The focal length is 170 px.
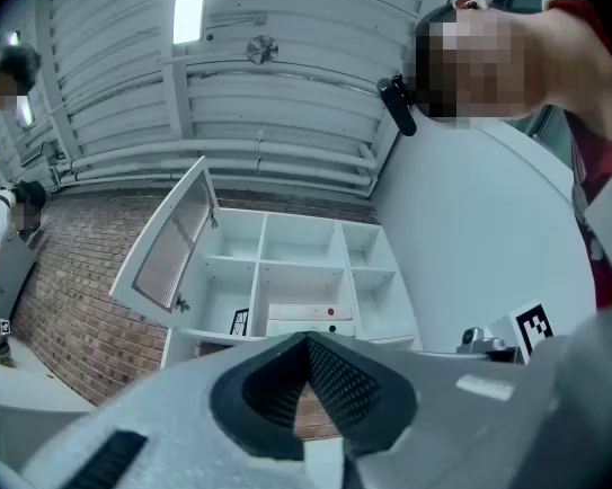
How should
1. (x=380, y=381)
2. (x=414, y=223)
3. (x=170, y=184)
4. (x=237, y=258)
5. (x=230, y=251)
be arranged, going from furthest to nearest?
(x=170, y=184) > (x=414, y=223) > (x=230, y=251) > (x=237, y=258) > (x=380, y=381)

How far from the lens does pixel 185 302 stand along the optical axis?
564 millimetres

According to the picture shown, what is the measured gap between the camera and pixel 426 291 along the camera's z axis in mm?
924

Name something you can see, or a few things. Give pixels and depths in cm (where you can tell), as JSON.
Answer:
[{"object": "cabinet door", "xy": [167, 247], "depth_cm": 46.4}, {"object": "white wall cabinet", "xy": [303, 263]}]

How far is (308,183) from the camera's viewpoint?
1.484 metres

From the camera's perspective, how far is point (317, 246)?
3.698ft

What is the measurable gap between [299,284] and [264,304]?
209 millimetres

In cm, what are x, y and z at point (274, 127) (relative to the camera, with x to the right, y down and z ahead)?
(-28.8, -110.2, 141.3)

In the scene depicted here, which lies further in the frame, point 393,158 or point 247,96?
point 393,158

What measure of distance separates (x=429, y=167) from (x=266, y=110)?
140.6 centimetres

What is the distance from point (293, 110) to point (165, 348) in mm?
1834

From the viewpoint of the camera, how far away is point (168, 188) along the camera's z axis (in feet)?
4.535

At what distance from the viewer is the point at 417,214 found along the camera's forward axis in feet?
3.597

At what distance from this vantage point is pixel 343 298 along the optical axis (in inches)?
30.10

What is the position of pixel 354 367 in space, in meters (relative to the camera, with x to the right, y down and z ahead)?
(0.023, 0.056, 0.065)

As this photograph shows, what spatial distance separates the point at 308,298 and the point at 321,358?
828 millimetres

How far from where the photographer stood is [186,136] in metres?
1.227
